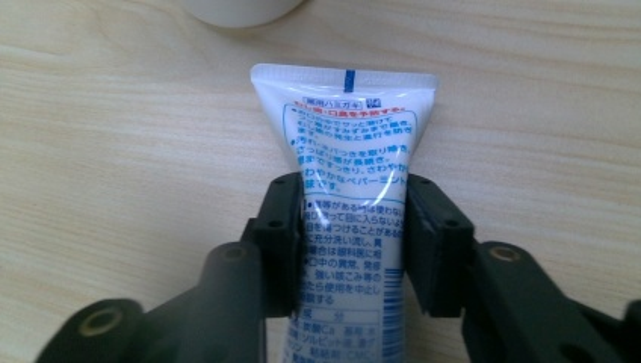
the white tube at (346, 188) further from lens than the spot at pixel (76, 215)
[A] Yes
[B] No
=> [B]
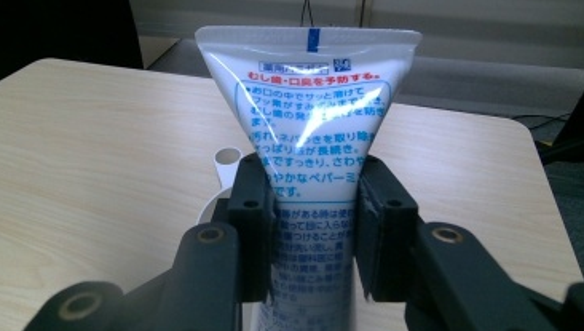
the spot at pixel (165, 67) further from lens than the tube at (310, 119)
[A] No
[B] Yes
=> [B]
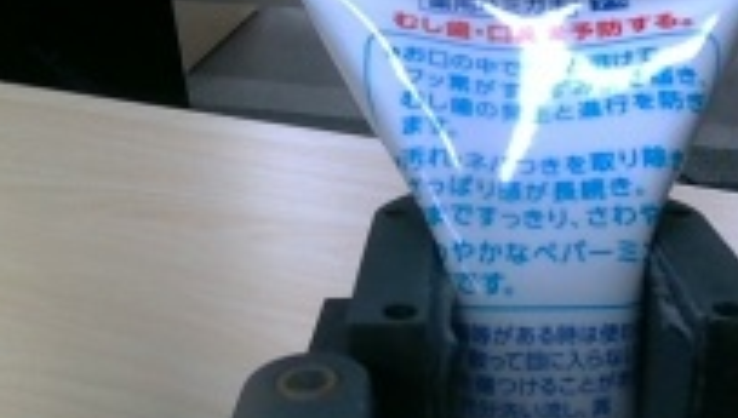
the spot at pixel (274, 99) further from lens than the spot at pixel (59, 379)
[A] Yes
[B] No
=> [A]
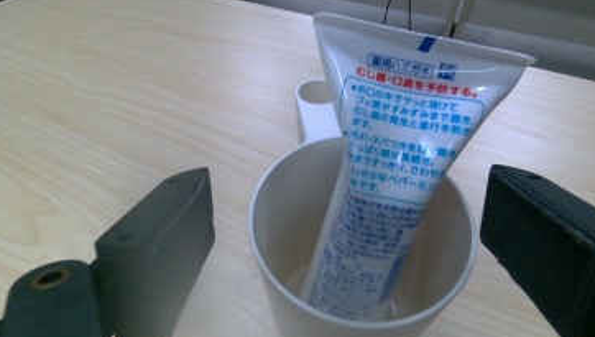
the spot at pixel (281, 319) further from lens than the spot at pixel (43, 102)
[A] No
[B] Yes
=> [A]
